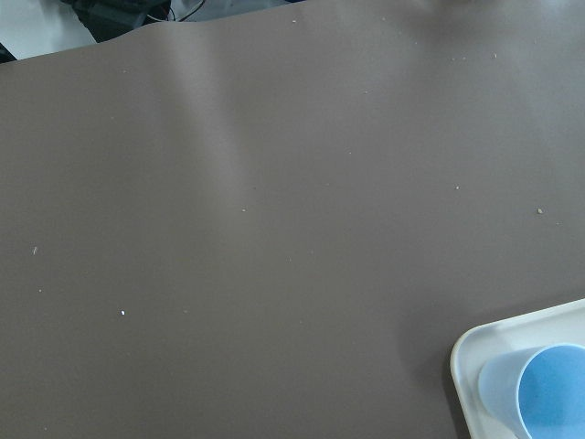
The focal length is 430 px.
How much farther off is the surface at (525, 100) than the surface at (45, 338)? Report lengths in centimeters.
6.8 centimeters
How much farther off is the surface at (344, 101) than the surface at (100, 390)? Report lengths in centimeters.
7.2 centimeters
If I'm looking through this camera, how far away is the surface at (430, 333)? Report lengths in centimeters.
37.3 centimeters
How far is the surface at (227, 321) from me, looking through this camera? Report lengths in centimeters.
37.2 centimeters
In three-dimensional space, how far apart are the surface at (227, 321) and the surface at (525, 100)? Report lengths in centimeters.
36.7 centimeters
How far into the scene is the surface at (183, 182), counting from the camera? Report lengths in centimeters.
40.3 centimeters
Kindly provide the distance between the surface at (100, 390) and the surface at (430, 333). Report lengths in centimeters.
28.6 centimeters
